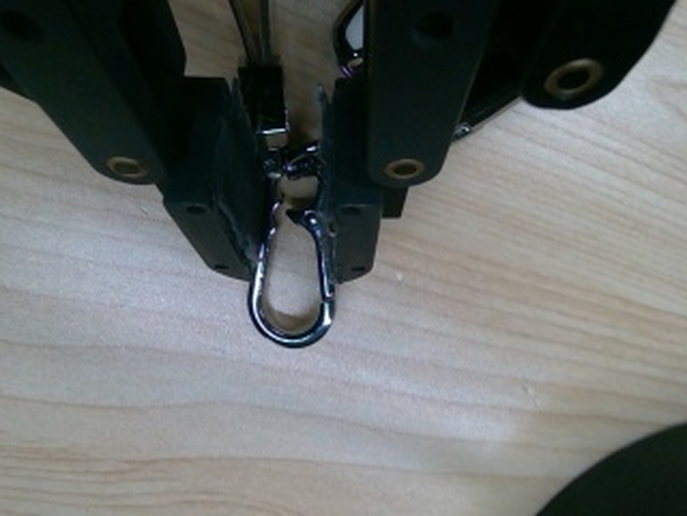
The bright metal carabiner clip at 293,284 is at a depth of 4.7 inches.
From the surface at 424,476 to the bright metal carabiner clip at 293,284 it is 2.6 inches.
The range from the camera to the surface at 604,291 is 4.8 inches.
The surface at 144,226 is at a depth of 4.4 inches.
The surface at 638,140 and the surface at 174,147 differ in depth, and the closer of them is the surface at 174,147.
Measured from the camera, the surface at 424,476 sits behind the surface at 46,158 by 0.8 inches.
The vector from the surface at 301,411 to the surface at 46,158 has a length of 3.5 inches.
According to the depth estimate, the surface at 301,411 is 4.9 inches from the camera.
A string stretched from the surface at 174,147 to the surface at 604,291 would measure 4.3 inches.
